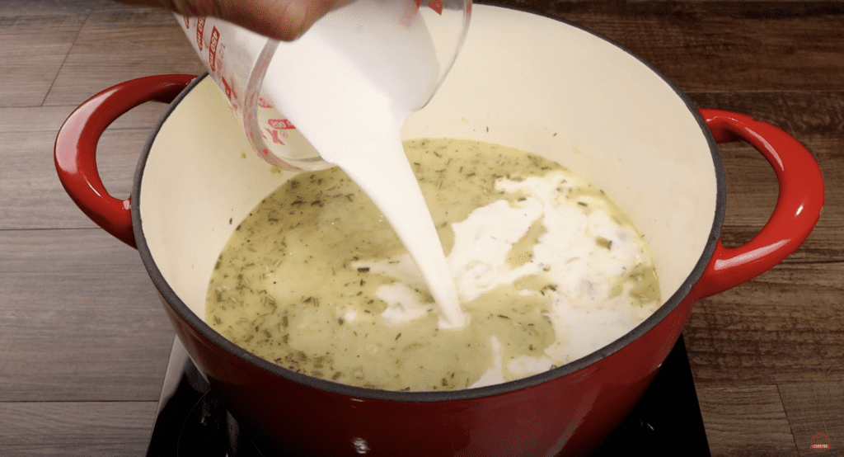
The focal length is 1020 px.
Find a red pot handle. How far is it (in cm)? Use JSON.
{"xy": [785, 209], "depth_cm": 50.0}
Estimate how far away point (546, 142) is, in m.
0.712
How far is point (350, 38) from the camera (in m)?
0.595
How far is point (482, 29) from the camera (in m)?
0.660
